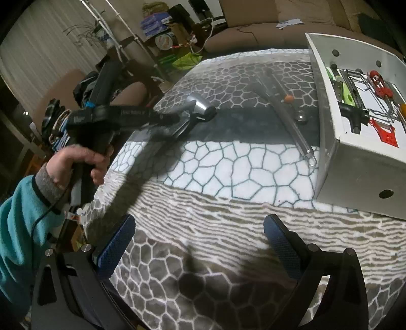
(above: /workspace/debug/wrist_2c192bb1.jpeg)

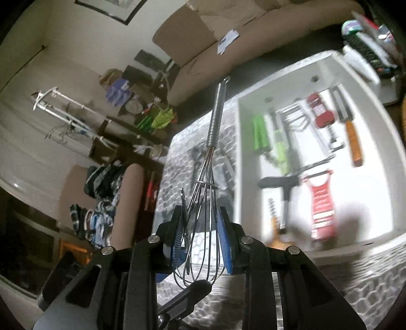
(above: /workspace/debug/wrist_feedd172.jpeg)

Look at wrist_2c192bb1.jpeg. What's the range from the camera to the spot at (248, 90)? 30.3 cm
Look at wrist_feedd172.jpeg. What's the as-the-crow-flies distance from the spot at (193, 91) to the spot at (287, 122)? 85.7 cm
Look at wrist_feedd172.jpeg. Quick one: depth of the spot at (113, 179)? 106.3 cm
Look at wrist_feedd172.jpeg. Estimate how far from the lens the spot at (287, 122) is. 34.1 cm
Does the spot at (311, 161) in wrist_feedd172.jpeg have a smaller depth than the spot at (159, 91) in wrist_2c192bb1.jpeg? yes
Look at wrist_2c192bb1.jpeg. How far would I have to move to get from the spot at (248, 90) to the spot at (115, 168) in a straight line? 37.4 cm
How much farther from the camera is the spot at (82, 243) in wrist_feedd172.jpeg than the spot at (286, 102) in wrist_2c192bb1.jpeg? 57.9 cm
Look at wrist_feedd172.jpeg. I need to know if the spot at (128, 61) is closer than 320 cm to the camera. yes
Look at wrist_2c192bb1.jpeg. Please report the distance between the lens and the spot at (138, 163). 32.5 cm
